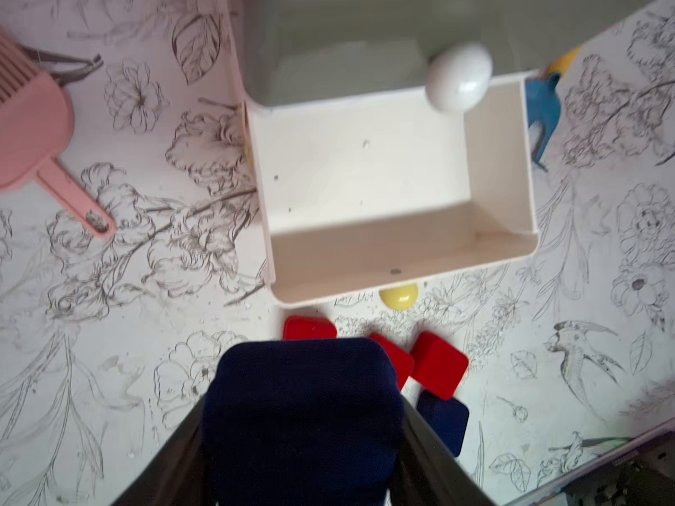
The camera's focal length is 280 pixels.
(1) What's the z-distance of pixel (14,376) from the camera in cm?
Solution: ~22.9 centimeters
(2) What's the distance to pixel (169,254) from the camera position in cm?
Solution: ~26.2 centimeters
(3) What's the z-distance of pixel (107,308) from the camera in cm?
Solution: ~24.8 centimeters
